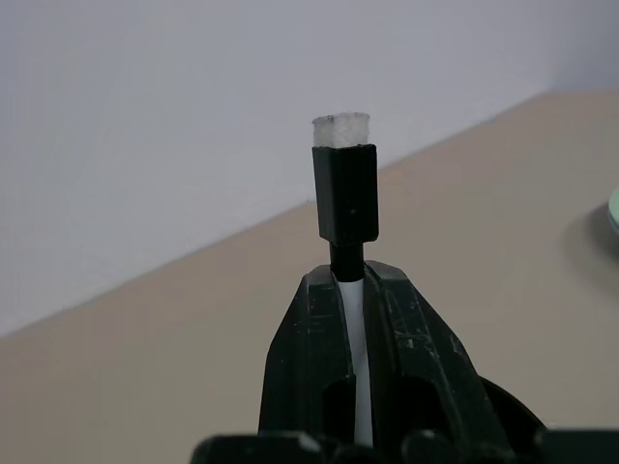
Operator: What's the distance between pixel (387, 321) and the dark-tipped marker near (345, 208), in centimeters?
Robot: The vector from pixel (387, 321) to the dark-tipped marker near (345, 208) has a length of 2.6 cm.
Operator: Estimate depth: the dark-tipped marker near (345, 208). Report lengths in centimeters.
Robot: The z-distance from the camera to the dark-tipped marker near (345, 208) is 8.2 cm.
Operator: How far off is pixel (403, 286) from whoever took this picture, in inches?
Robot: From the lens, pixel (403, 286) is about 3.1 in away.
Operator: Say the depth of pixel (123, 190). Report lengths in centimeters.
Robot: From the lens, pixel (123, 190) is about 54.9 cm away.
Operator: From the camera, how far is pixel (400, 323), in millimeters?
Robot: Seen from the camera, pixel (400, 323) lies at a depth of 68 mm.
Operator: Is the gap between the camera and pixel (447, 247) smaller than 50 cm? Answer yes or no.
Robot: Yes.
